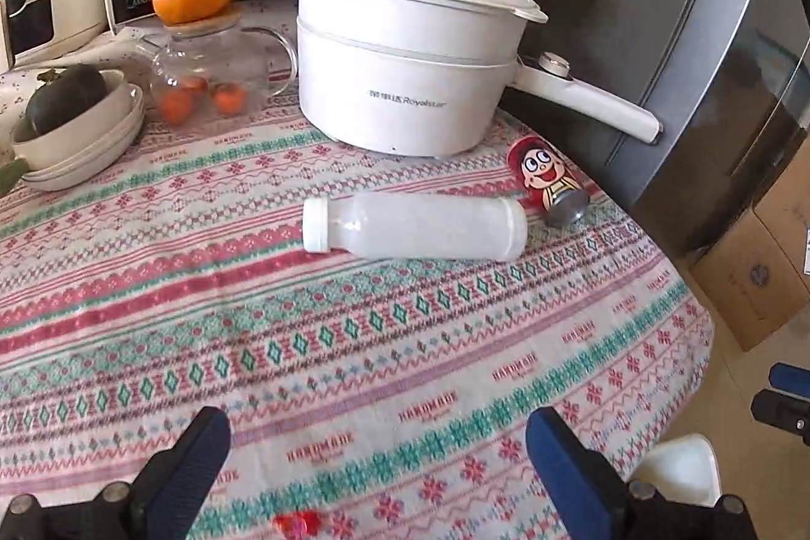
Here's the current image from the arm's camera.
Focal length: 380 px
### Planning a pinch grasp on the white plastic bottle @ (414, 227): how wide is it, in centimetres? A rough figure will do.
approx. 5 cm

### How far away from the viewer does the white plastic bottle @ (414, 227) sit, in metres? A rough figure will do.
approx. 0.26 m

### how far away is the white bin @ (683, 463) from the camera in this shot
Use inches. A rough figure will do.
approx. 12 in

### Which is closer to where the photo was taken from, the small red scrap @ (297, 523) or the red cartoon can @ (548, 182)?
the small red scrap

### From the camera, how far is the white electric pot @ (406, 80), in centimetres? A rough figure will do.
approx. 27 cm

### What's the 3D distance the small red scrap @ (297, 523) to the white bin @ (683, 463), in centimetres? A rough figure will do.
approx. 43 cm

